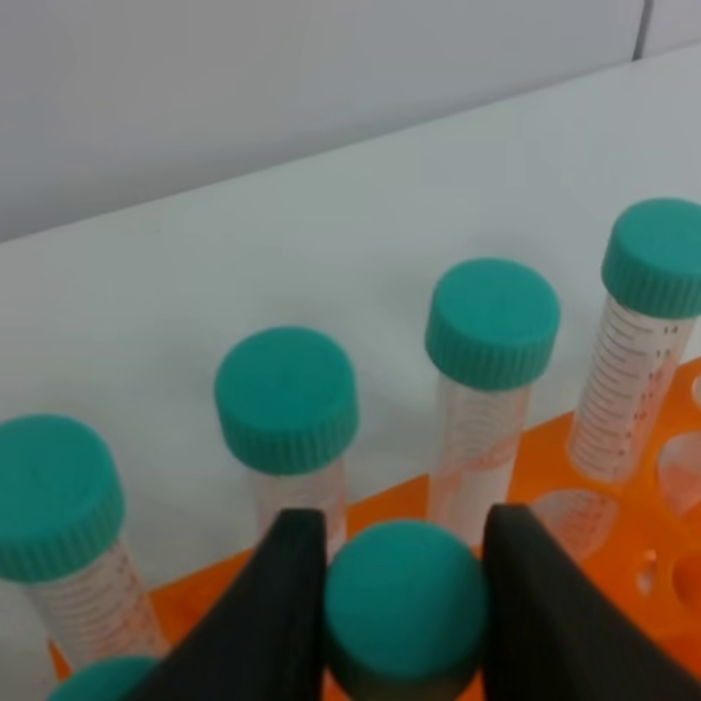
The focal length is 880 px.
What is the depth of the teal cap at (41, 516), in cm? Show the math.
Physical size: about 2.2 cm
Edges: (10, 421), (61, 576)
Size in the image = sqrt((61 - 10)^2 + (576 - 421)^2) = 163 px
Distance = focal length * physical size / size in the image = 880 * 2.2 / 163 = 11.9 cm
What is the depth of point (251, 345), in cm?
13.7
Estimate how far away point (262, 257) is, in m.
0.323
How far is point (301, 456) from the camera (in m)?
0.132
